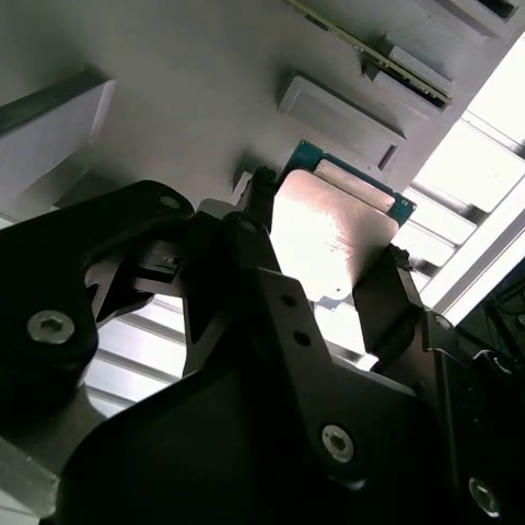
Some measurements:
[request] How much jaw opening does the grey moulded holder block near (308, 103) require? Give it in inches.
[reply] 0.7 inches
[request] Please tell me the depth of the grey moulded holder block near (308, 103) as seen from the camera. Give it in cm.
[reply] 18.3 centimeters
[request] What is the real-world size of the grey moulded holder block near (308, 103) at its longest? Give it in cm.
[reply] 5.5 centimeters
